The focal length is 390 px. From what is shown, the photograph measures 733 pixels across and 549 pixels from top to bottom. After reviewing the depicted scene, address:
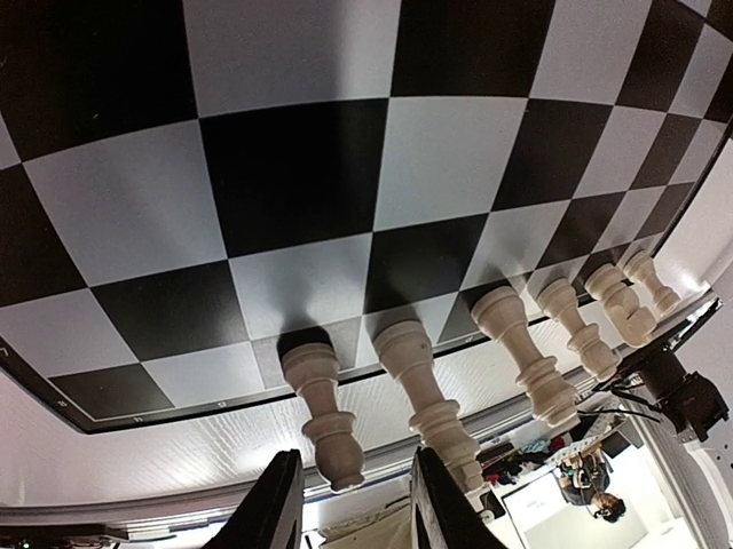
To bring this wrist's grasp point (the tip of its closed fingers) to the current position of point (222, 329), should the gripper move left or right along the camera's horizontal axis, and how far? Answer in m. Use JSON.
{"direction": "left", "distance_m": 0.033}

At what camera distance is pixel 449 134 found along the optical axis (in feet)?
0.24

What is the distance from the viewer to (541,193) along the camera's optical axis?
3.74 inches

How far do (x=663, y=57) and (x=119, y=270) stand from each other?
141 mm

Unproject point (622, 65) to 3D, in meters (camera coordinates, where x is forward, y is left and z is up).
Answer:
(0.069, -0.063, 0.048)

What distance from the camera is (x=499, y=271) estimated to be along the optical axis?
0.383 feet

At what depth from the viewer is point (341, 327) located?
11.0 centimetres

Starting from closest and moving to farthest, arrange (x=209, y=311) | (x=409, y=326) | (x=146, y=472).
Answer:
(x=209, y=311) < (x=409, y=326) < (x=146, y=472)

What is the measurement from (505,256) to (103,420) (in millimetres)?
144

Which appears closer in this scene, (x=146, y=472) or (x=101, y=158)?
(x=101, y=158)

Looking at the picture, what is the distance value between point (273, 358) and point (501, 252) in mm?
74

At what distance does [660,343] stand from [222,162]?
0.59 m

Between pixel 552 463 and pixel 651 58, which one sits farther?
pixel 552 463

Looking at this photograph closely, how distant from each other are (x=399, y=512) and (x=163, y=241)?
0.95m

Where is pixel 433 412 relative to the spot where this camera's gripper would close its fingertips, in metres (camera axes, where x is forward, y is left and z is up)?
(0.008, -0.021, 0.013)

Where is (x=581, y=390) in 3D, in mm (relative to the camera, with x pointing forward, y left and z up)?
(430, -291, -157)

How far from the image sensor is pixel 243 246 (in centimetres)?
7.6

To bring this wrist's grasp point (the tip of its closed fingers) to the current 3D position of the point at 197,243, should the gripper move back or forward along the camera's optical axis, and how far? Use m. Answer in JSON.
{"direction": "back", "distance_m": 0.021}

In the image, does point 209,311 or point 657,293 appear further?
point 657,293

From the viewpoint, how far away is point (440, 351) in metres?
0.15

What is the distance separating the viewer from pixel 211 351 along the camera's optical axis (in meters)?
0.10

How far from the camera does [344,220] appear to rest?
8.0 cm

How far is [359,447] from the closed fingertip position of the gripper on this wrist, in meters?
0.006

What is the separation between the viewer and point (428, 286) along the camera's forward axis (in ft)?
0.36

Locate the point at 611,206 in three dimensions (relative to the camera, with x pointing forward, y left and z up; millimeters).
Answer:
(113, -87, 21)

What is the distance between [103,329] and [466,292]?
0.339 feet

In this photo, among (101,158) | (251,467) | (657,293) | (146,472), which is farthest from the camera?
(251,467)
